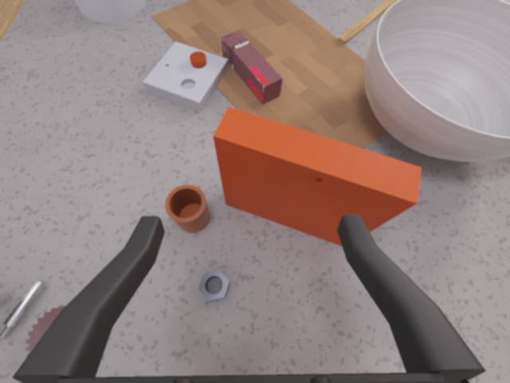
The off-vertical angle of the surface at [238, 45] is 90 degrees.
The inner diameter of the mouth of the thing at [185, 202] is 0.030 meters.
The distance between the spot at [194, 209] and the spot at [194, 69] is 0.191 meters.
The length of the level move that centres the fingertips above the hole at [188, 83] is 0.237 meters.
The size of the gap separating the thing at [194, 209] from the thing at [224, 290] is 0.044 meters.
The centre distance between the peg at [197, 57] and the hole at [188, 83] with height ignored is 0.040 meters.
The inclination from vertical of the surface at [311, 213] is 0 degrees.
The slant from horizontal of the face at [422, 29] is 68 degrees.
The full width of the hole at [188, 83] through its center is 0.019 meters.
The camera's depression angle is 66 degrees.
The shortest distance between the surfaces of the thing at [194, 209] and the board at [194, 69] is 0.124 meters.
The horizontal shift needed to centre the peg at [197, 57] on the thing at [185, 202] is 0.210 meters.
